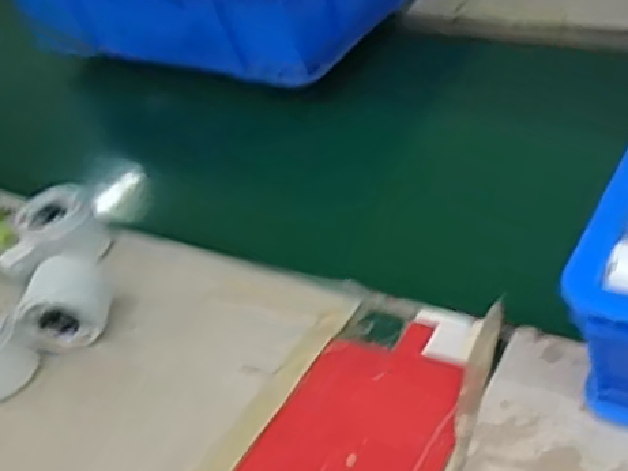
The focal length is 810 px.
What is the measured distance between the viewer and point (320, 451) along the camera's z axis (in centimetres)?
55.0

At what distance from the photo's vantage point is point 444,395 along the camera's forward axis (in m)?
0.547

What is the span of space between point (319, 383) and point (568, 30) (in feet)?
1.705

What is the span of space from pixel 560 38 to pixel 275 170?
2.066 feet

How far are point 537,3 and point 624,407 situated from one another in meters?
0.589

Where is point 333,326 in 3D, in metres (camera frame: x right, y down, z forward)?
(0.018, 0.068, 0.631)

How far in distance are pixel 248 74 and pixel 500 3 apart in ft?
0.992

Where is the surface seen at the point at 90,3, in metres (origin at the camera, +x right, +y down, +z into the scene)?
(-0.254, -0.281, 1.072)

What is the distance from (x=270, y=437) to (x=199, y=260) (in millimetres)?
207

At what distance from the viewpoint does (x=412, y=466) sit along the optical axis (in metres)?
0.523

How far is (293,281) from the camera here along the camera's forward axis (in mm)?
691

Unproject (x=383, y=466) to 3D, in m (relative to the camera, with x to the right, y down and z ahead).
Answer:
(0.047, 0.149, 0.531)

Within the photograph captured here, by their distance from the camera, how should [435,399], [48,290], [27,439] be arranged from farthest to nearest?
[48,290] → [27,439] → [435,399]

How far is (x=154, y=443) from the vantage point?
1.954ft

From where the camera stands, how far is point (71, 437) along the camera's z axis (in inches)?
24.13

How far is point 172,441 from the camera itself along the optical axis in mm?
590

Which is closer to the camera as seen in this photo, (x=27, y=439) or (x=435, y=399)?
(x=435, y=399)

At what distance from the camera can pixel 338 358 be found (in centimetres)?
60.7

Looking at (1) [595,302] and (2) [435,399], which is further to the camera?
(2) [435,399]

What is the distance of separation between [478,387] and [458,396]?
0.016m

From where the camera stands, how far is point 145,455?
1.935ft

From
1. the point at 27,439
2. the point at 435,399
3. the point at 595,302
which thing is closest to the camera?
the point at 595,302
